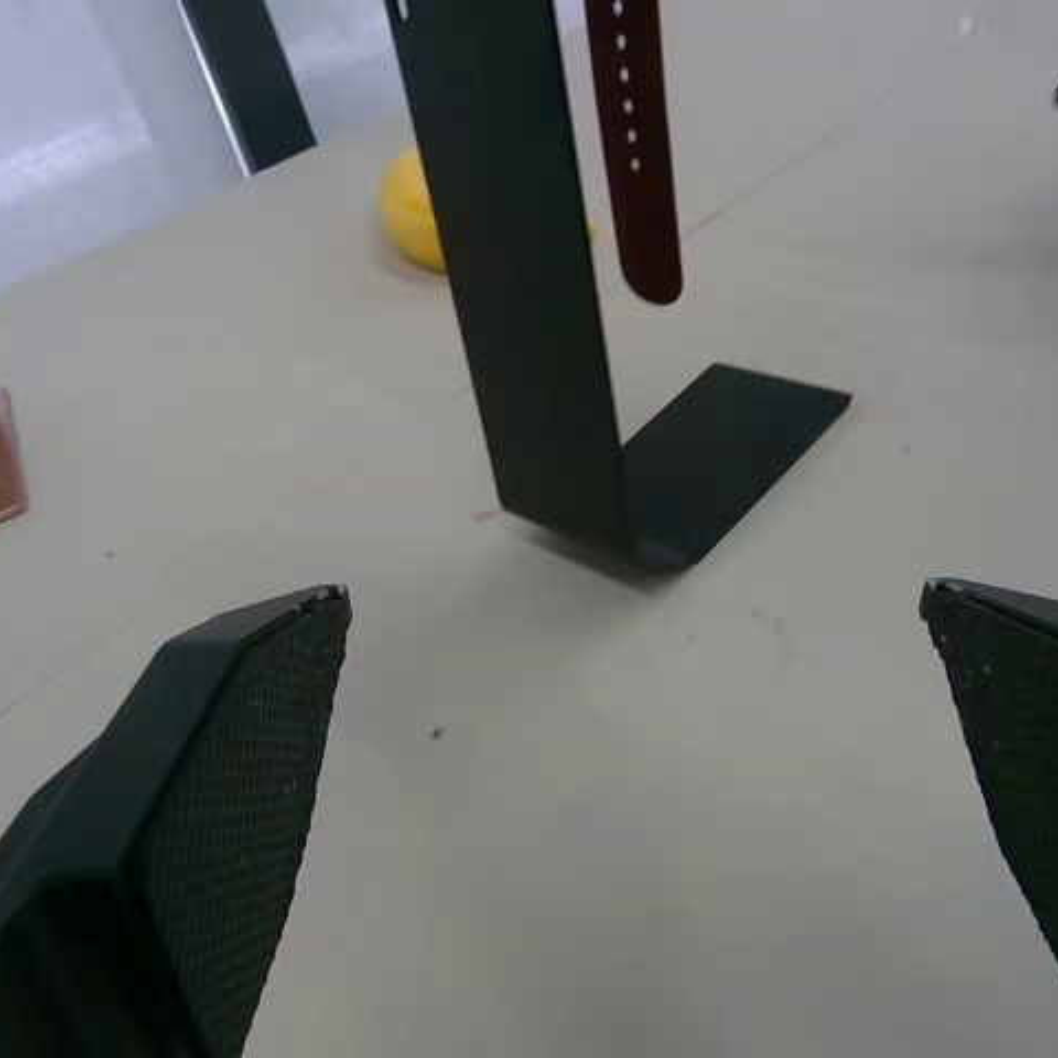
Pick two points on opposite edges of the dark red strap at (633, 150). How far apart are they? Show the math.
Actual size ~ 1.6 cm
Opposite edges: (604, 154), (669, 147)
Apparent size = sqrt((669 - 604)**2 + (154 - 147)**2) = 65 px
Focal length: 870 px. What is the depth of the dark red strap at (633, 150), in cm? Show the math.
Distance from the camera = focal length * actual size / apparent size = 870 * 1.6 / 65 = 21.4 cm
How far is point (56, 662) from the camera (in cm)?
26.7
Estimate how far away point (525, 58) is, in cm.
16.9
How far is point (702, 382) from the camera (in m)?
0.306
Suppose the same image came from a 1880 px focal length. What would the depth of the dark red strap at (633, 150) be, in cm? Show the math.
Distance from the camera = focal length * actual size / apparent size = 1880 * 1.6 / 65 = 46.3 cm
